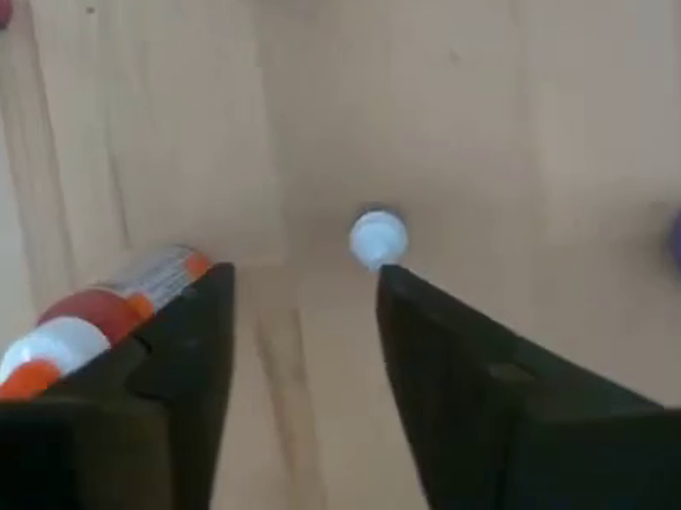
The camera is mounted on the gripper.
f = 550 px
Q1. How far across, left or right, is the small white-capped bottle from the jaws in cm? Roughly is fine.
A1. 3 centimeters to the right

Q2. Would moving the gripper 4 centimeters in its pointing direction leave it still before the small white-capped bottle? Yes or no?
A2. yes

